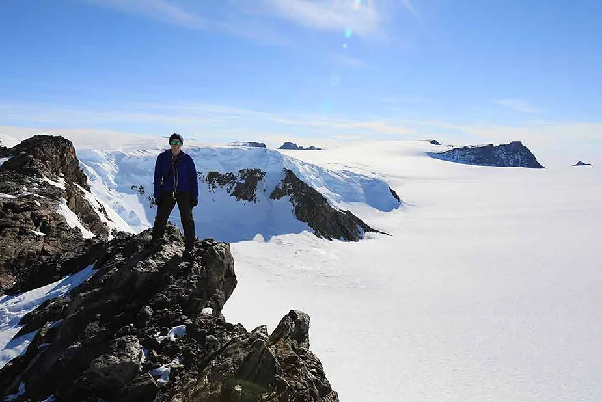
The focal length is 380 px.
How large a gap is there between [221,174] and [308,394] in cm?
4710

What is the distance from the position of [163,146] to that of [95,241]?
67.8 metres

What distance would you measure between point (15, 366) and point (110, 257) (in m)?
3.28

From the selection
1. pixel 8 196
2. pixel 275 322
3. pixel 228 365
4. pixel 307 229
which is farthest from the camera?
pixel 307 229

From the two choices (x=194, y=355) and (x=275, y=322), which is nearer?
(x=194, y=355)

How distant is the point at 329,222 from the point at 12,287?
36.7 metres

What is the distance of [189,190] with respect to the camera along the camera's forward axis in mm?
8109

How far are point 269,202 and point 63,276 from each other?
36.4m

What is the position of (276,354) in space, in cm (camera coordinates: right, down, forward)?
(-38, 238, 584)

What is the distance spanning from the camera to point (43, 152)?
20.5 meters

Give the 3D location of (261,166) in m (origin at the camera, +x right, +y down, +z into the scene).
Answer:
(-5.45, -4.69, 51.81)

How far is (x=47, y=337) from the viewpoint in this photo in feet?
22.4

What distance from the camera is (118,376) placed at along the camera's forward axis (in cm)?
535

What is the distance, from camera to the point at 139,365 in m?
5.54

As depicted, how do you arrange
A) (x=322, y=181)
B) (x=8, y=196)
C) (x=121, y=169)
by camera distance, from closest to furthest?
(x=8, y=196) < (x=121, y=169) < (x=322, y=181)

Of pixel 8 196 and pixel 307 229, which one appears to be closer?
pixel 8 196

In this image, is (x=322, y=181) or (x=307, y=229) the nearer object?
(x=307, y=229)

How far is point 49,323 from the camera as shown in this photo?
7.36m

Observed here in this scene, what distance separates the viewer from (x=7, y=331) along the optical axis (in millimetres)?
7891

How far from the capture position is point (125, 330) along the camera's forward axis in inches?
250

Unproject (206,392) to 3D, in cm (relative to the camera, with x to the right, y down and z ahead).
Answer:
(-124, 251, 495)

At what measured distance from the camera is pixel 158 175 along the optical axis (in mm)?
8008

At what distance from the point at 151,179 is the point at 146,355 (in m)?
46.6
